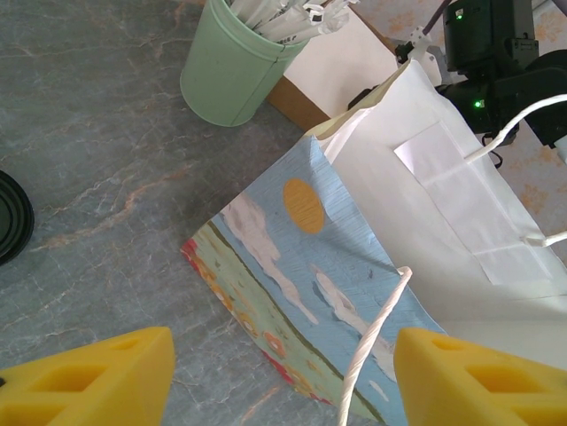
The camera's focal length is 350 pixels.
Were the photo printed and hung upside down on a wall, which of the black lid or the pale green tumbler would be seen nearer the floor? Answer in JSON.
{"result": "the pale green tumbler"}
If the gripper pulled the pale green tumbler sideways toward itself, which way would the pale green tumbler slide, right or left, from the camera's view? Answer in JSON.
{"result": "right"}
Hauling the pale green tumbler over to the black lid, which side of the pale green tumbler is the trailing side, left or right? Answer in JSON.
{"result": "right"}
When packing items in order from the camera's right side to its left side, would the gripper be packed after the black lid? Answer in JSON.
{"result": "no"}
